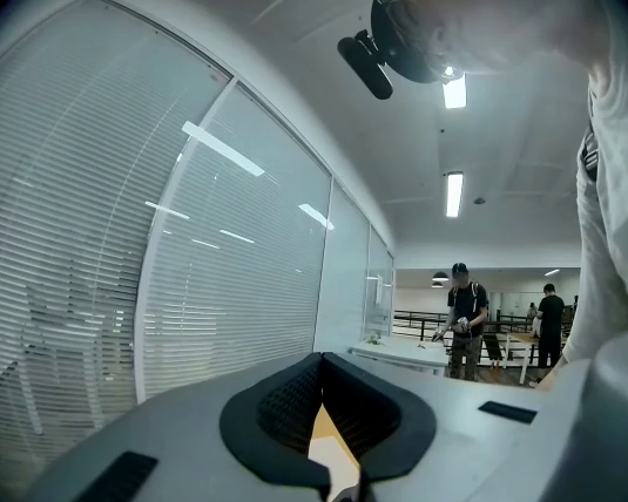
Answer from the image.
Operator: Depth of the spot at (188, 184) from the viewer? No need to be exact. Tell me briefly.
Robot: It's roughly 0.7 m from the lens.
Operator: Determine whether the spot at (465, 173) is located at a distance greater than 5.3 m from the camera.
Robot: no
Operator: What's the distance from my viewpoint to the spot at (194, 259)? No need to be exact. Tell me briefly.
Robot: I'd say 0.7 m.
Operator: Report the depth value at the spot at (425, 216). No need to be exact. Tell me briefly.
Robot: It's about 3.6 m away.
Operator: Looking at this photo, what's the depth of the spot at (325, 199)? No need to be exact. Tell me briefly.
Robot: I'd estimate 1.6 m.
